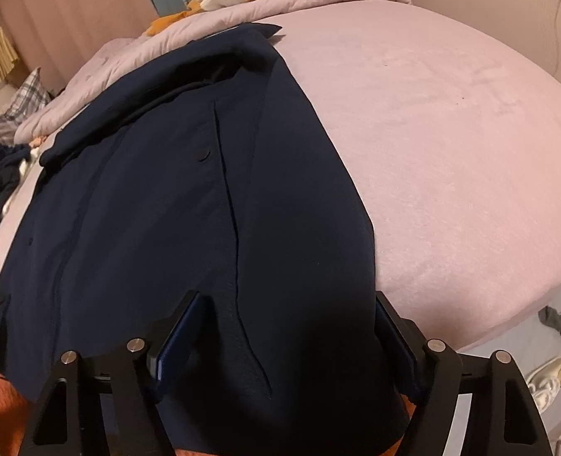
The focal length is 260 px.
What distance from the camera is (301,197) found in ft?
0.41

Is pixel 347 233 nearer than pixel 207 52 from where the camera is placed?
Yes

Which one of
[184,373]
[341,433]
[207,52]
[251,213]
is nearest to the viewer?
[341,433]

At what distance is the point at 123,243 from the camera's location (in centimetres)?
15.9

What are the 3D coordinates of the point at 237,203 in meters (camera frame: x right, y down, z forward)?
(-0.025, -0.014, 0.149)

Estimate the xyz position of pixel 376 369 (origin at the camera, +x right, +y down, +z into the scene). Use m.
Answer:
(0.036, 0.054, 0.082)

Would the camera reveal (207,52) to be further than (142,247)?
Yes

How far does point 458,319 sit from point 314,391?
0.07 metres

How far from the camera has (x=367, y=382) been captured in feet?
0.26

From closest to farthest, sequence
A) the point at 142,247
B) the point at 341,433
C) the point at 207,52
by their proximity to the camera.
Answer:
the point at 341,433, the point at 142,247, the point at 207,52

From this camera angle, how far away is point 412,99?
177 millimetres

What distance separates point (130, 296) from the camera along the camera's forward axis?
0.439ft

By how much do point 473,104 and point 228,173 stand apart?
21.4 cm

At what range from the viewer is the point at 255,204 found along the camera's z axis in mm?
132

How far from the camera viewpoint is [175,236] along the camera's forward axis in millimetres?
148

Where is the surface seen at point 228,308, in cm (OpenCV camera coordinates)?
(-2.5, 3.8, 11.4)

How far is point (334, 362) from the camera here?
0.280 ft

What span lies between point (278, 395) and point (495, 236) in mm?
133

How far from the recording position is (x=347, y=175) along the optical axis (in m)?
0.14

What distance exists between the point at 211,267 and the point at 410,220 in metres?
0.11

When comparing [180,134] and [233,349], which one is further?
[180,134]

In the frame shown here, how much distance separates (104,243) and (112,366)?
140 mm

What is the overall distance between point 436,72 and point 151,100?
35.7cm
